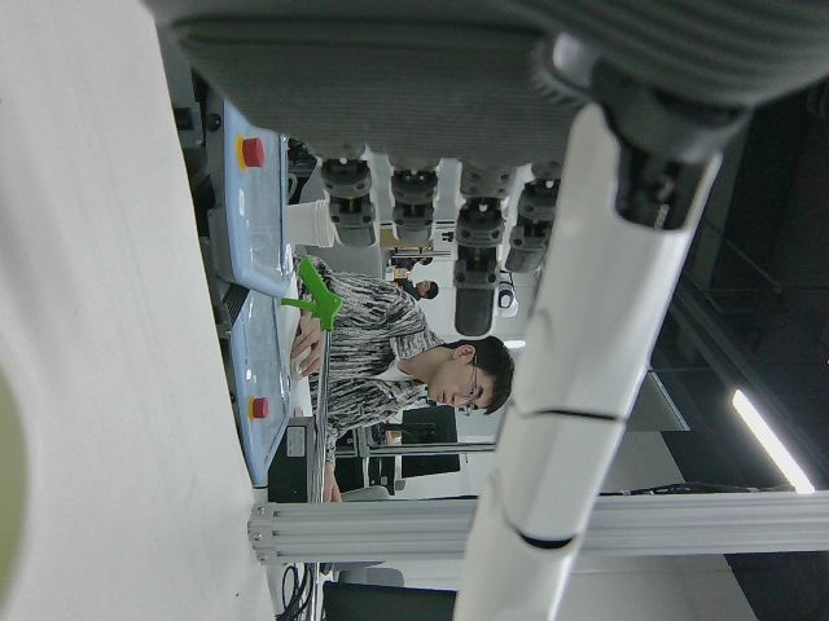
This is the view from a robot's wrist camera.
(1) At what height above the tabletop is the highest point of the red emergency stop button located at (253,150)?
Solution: 3.3 cm.
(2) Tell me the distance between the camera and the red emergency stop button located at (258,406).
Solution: 81.2 cm.
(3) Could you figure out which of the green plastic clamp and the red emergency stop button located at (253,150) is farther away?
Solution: The green plastic clamp.
